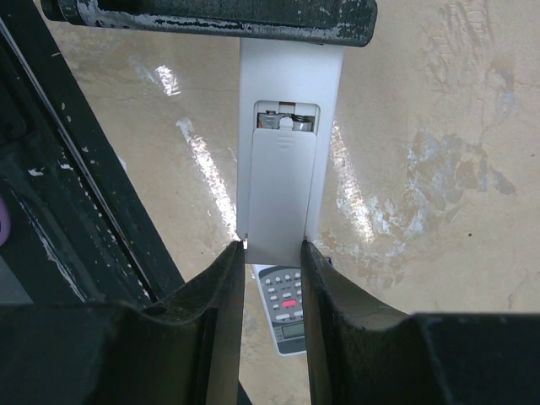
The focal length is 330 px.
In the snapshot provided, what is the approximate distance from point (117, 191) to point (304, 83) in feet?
0.867

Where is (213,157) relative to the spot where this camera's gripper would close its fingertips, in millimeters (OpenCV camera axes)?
(-57, -64, 155)

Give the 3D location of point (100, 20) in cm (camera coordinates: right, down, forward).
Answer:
(-4.6, -4.9, 8.6)

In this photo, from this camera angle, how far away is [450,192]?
0.317 m

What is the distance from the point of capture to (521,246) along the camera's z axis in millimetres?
335

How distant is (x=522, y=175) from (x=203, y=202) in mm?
305

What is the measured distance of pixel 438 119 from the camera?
29.7 cm

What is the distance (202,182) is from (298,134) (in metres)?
0.202

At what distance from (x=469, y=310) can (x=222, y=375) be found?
0.064 metres

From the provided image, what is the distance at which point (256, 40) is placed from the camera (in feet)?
0.356

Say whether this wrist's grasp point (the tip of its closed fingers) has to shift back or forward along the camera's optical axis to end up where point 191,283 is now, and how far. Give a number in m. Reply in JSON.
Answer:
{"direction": "back", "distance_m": 0.055}

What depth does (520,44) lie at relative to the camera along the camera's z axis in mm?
279

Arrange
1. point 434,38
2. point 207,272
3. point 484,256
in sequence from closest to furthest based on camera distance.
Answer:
point 207,272
point 434,38
point 484,256

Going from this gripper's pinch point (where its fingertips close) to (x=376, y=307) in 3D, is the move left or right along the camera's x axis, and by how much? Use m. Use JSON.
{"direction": "right", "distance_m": 0.024}

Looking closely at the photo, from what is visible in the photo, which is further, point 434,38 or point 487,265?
point 487,265

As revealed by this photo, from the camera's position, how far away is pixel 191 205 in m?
0.317

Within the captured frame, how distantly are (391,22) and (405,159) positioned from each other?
11.7 cm

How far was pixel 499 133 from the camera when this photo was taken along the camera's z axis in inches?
11.86

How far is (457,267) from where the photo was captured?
341mm

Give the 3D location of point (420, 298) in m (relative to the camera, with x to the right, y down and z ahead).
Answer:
(0.153, 0.096, 0.351)

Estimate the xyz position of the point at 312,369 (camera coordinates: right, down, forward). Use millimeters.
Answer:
(11, 49, 99)

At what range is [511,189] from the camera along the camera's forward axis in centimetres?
31.7

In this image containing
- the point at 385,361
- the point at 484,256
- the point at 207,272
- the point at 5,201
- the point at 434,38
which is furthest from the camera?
the point at 484,256

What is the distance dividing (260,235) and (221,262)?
0.034 meters

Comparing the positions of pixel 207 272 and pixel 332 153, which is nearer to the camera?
pixel 207 272

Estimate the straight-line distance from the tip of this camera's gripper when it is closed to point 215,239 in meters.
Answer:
0.188

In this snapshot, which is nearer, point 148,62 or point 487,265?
point 148,62
